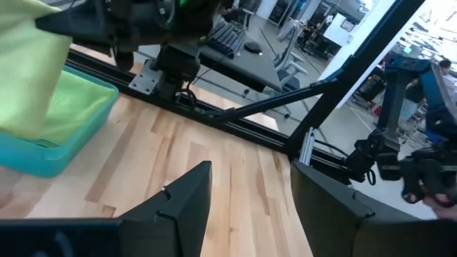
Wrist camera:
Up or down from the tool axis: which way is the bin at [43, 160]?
down

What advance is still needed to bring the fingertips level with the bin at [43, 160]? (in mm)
approximately 158mm

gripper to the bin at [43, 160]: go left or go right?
left

